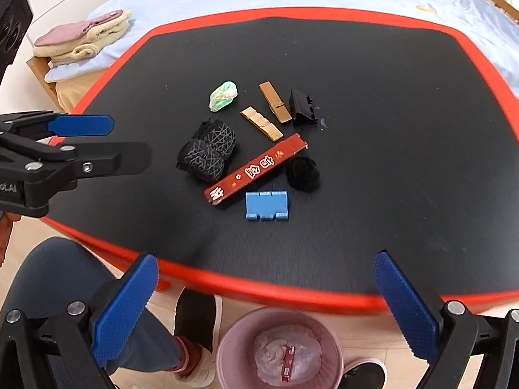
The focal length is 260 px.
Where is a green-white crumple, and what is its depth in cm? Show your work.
Pixel: (222, 96)
Endpoints: (209, 107), (235, 85)
Apparent span = √((235 − 209)² + (107 − 85)²) = 34 px
Actual span ≈ 3.8 cm
Depth = focal length × actual span ÷ apparent span = 260 × 3.8 ÷ 34 = 29.1 cm
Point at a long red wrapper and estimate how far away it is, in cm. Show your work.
Pixel: (290, 146)
Endpoints: (206, 199), (301, 139)
Apparent span = √((301 − 206)² + (199 − 139)²) = 112 px
Actual span ≈ 9.4 cm
Depth = focal length × actual span ÷ apparent span = 260 × 9.4 ÷ 112 = 21.8 cm
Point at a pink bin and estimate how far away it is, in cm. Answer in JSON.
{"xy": [237, 369], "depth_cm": 40.5}
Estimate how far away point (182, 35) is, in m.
0.450
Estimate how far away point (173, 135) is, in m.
0.275
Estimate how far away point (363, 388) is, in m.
0.393
